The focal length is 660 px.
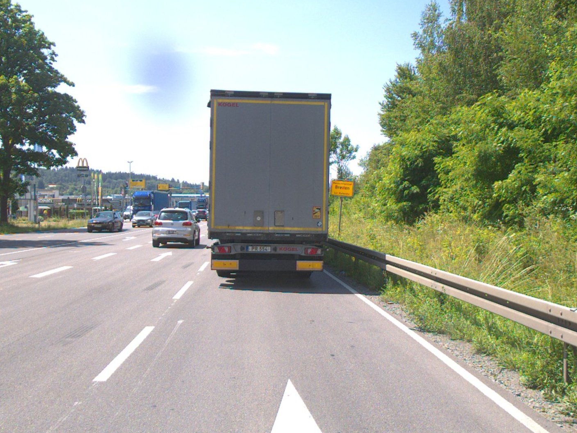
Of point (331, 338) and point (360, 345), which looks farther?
point (331, 338)

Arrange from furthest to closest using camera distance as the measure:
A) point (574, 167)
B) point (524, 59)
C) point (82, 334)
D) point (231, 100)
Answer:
1. point (524, 59)
2. point (574, 167)
3. point (231, 100)
4. point (82, 334)

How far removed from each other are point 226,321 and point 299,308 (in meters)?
1.75

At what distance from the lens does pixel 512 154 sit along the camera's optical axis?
20.5 metres

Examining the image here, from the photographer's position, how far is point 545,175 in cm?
1614

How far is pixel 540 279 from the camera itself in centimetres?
1302

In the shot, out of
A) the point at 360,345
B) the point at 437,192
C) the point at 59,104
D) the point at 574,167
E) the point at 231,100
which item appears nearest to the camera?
the point at 360,345

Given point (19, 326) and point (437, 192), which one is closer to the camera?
point (19, 326)

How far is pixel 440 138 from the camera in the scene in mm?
28799

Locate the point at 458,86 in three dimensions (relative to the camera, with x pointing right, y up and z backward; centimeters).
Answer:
(917, 672, -3587)

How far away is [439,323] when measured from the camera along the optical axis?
30.3 feet

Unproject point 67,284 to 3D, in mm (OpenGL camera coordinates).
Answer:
(-4714, -1375, -14142)

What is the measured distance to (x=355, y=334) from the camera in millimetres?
8681

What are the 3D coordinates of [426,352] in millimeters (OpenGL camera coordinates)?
(1597, -1501, -7730)

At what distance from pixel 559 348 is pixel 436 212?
2112cm

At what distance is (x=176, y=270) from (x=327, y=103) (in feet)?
21.8

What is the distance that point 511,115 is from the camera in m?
20.7

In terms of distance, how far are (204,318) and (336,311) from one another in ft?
7.47

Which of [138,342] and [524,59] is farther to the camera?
[524,59]

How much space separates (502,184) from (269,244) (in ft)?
22.3

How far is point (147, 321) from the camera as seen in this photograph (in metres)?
9.43

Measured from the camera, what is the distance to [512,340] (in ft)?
24.4

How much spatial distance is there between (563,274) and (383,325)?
14.8ft
